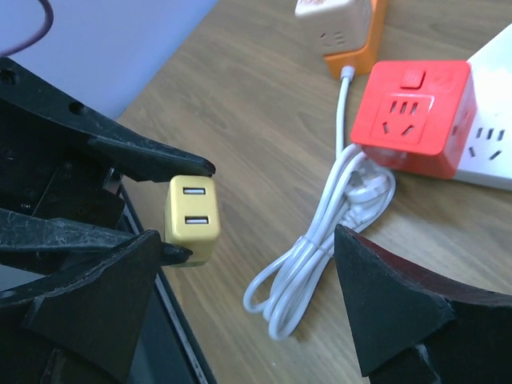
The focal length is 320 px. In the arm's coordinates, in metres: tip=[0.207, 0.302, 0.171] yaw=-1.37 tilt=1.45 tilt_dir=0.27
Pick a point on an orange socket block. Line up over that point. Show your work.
Orange socket block: pixel (363, 59)
Spot straight below the gripper: (345, 298)
Gap right in the picture ~ 0.065 m
Gap up in the picture ~ 0.221 m
Picture right, in the arm's axes = (cos(yaw), sin(yaw)) = (cos(-1.37), sin(-1.37)) = (0.199, -0.980)
Picture up, in the arm's axes = (-sin(yaw), cos(yaw)) = (0.980, 0.199)
Move = gap right * picture right + gap up * picture up = 0.065 * (0.199, -0.980) + 0.221 * (0.980, 0.199) = (0.230, -0.020) m
Goal = tip + move = (0.207, 0.302) + (0.230, -0.020) = (0.437, 0.282) m
Length of the move = sqrt(0.230**2 + (-0.020)**2) = 0.231 m
Already lined up (within 0.02 m)? 0.231 >= 0.02, so no
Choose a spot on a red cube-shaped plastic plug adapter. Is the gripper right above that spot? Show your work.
Red cube-shaped plastic plug adapter: pixel (417, 112)
Spot straight below the gripper: (345, 298)
Gap right in the picture ~ 0.089 m
Gap up in the picture ~ 0.079 m
Picture right, in the arm's axes = (cos(yaw), sin(yaw)) = (cos(-1.37), sin(-1.37)) = (0.199, -0.980)
Picture up, in the arm's axes = (-sin(yaw), cos(yaw)) = (0.980, 0.199)
Move = gap right * picture right + gap up * picture up = 0.089 * (0.199, -0.980) + 0.079 * (0.980, 0.199) = (0.095, -0.071) m
Goal = tip + move = (0.207, 0.302) + (0.095, -0.071) = (0.302, 0.231) m
Length of the move = sqrt(0.095**2 + (-0.071)**2) = 0.119 m
Lined up (within 0.02 m)? 0.119 >= 0.02, so no
